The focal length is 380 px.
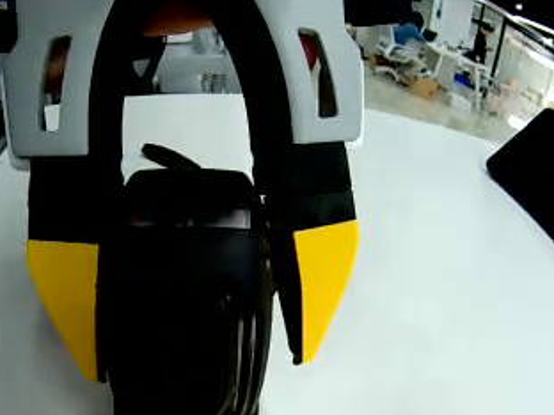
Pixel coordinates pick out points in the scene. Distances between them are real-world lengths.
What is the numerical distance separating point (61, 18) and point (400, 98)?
353.5 cm

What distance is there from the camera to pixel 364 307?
0.648ft

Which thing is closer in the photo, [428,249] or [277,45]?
[277,45]

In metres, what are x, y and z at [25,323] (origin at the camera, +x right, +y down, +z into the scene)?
(-0.125, 0.055, 0.151)

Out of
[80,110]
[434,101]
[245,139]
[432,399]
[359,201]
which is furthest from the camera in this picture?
[434,101]

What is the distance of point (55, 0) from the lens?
82 mm

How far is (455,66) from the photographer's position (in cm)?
353.2

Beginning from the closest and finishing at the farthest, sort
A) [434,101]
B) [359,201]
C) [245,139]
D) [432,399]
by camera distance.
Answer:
[432,399] < [359,201] < [245,139] < [434,101]

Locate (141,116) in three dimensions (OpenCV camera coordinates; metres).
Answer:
(-0.153, -0.113, 0.417)

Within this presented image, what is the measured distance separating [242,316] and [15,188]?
0.263m

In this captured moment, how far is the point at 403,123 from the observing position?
0.512 metres

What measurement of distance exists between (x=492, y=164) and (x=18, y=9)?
0.479 m

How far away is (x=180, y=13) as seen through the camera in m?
0.110

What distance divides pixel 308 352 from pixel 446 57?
13.684 ft

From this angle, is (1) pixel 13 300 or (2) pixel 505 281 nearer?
(1) pixel 13 300

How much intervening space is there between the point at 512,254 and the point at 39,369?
0.346 metres

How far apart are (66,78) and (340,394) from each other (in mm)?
160

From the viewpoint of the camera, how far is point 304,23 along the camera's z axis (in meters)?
0.096

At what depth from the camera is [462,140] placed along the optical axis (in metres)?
0.511

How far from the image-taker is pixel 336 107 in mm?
105

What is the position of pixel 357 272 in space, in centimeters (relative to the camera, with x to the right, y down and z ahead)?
(5.0, 3.7, 22.3)

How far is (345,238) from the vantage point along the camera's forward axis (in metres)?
0.111

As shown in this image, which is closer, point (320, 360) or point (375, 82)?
point (320, 360)
